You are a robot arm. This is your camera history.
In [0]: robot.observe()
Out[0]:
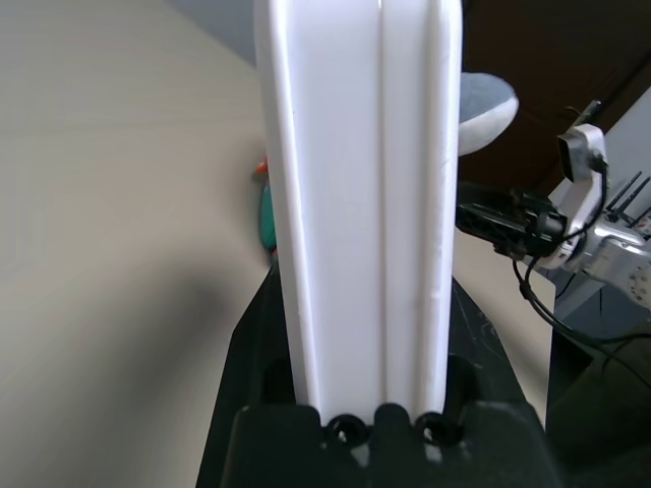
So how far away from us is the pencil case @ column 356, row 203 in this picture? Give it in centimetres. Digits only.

6.0

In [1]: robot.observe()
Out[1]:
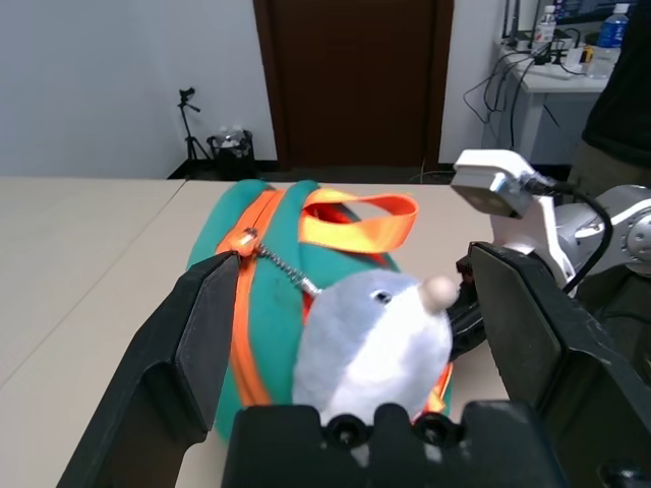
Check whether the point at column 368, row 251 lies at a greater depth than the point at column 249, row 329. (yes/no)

Yes.

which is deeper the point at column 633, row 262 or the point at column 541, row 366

point at column 633, row 262

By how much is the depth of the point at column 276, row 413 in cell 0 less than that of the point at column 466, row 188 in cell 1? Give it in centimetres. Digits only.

19.8

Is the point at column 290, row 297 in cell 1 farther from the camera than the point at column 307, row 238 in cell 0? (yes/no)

Yes.

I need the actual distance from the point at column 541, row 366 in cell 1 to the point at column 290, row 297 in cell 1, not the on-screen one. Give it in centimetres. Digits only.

13.1

